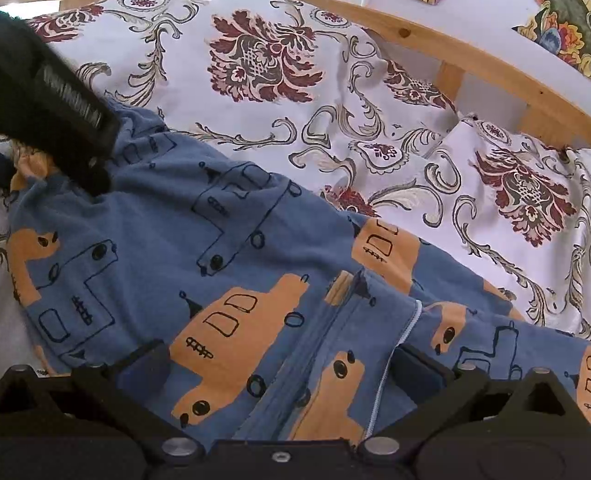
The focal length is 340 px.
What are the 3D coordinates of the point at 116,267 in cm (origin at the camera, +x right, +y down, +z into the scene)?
(-8.4, 1.2, 14.8)

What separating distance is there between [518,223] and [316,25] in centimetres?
39.0

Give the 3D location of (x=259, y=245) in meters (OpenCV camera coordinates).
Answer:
(-0.020, 0.003, 0.193)

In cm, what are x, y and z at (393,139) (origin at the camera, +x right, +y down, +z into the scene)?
(12.6, -13.0, 41.9)

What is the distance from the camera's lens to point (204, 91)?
32.2 cm

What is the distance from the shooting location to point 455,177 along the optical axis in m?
0.34

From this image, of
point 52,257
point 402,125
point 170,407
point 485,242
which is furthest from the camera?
point 402,125

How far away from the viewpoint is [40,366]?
0.10m

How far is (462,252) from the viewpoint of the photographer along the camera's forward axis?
0.28 metres

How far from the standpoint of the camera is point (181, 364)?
134mm

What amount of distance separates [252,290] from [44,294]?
0.344 feet

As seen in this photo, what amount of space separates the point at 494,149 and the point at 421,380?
0.44 meters

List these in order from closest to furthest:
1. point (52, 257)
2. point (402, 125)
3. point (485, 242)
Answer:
point (52, 257) < point (485, 242) < point (402, 125)

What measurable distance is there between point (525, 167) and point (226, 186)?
1.315ft

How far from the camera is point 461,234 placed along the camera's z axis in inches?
11.97

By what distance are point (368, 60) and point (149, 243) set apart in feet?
1.52

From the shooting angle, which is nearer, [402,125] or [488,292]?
[488,292]

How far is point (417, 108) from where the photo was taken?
0.47 meters

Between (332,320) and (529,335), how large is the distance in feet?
0.39

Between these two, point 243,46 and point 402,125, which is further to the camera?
point 402,125

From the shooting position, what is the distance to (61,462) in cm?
4.0

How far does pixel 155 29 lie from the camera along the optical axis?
1.004 ft

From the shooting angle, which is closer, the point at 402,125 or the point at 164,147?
the point at 164,147
